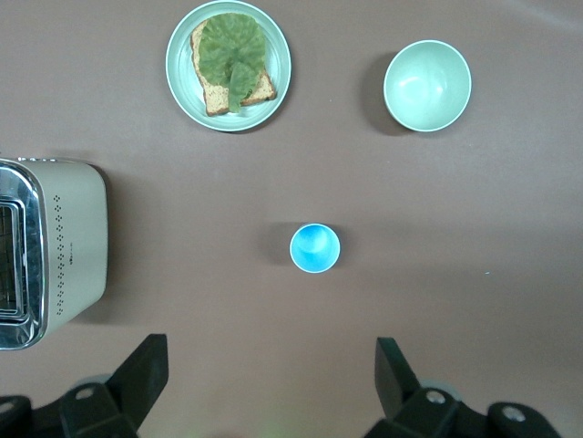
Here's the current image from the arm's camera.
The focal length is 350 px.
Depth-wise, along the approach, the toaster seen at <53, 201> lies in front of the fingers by 301 mm.
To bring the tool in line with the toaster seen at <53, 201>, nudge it left.
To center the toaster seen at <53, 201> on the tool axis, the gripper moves 307 mm to the left and 65 mm up.
